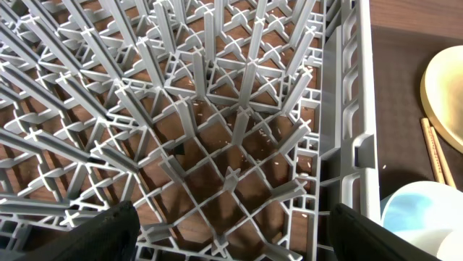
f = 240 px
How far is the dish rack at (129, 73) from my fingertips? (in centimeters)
25.9 cm.
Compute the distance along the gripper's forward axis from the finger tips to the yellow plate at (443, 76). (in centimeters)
25.6 cm.
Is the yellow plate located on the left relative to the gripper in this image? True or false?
False.
